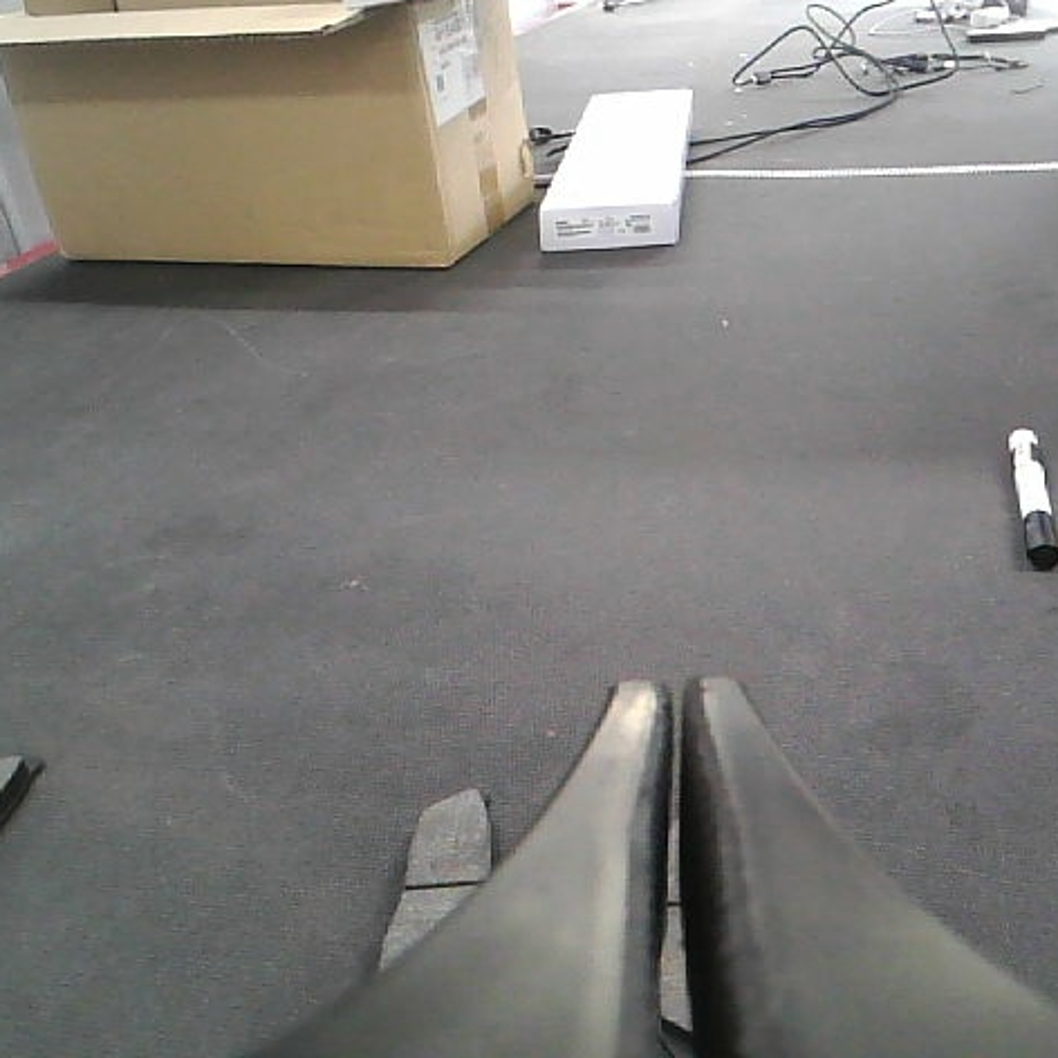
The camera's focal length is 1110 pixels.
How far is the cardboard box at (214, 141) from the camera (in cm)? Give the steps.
Real size ≈ 51.3 cm
Endpoints: (27, 149), (525, 128)
Size in the image = √((525 − 27)² + (149 − 128)²) = 498 px
Distance from the camera = focal length × real size ÷ size in the image = 1110 × 51.3 ÷ 498 = 114.3 cm
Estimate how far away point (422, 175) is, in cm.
107.0
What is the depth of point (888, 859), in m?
0.431
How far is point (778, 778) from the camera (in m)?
0.101
